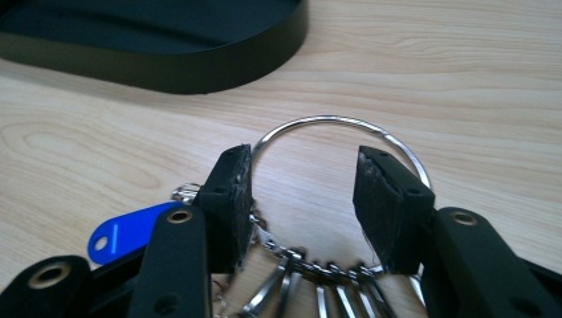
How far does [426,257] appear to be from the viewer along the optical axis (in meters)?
0.070

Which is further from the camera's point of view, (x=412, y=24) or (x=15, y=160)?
(x=412, y=24)

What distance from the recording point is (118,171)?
0.502 feet

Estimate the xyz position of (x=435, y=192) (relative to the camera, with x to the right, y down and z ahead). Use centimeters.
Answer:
(7.1, 1.6, 13.1)

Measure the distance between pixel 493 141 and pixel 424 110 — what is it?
3.6 cm

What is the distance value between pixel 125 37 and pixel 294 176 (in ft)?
0.607

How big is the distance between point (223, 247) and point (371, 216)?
0.045m

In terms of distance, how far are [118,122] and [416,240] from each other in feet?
0.571

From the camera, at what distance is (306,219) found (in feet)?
0.422

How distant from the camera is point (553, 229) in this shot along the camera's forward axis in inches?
4.62

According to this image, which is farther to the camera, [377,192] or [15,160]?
[15,160]

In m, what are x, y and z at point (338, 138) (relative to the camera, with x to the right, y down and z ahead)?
(0.031, -0.011, 0.154)

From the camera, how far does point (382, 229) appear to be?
80mm

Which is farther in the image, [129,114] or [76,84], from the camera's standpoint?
[76,84]

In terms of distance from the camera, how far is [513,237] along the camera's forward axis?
11.7 centimetres

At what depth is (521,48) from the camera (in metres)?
0.185

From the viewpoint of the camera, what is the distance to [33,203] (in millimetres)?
146
